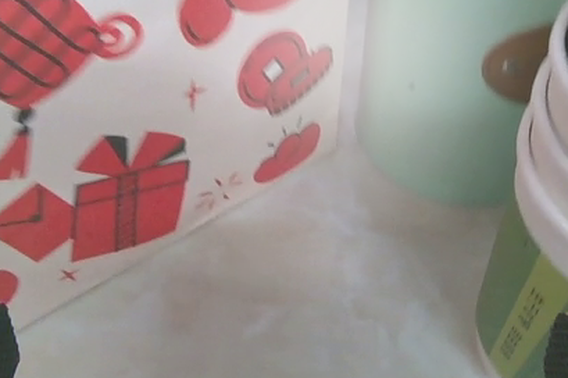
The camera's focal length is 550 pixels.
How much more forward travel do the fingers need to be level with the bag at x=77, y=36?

Around 3.5 in.

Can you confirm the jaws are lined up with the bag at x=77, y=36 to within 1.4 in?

Nope.

